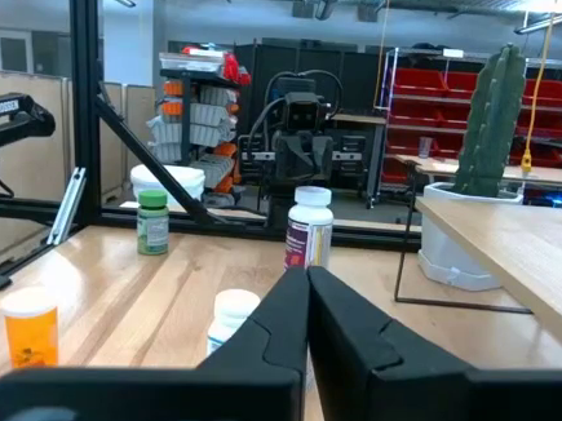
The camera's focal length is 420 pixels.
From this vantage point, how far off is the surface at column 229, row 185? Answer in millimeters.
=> The camera is 3540 mm from the surface at column 229, row 185.
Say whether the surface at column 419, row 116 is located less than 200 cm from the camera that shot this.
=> nope
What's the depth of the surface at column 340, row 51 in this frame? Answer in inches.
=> The camera is 173.8 in from the surface at column 340, row 51.
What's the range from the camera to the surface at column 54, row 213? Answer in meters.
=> The surface at column 54, row 213 sits about 0.769 m away.
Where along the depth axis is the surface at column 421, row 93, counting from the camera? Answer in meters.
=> 4.621 m or so.
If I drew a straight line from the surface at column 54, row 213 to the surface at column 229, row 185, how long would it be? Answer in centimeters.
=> 278.0 cm
